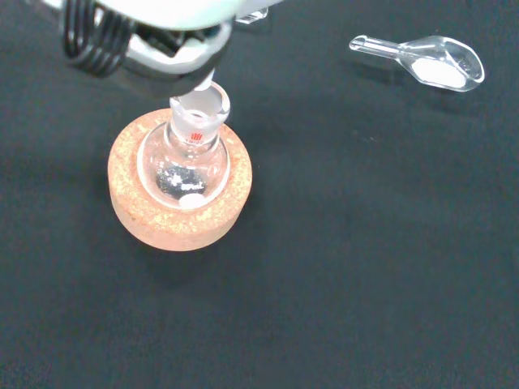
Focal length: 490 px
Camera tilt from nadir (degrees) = 27
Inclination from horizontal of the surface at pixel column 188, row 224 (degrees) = 6
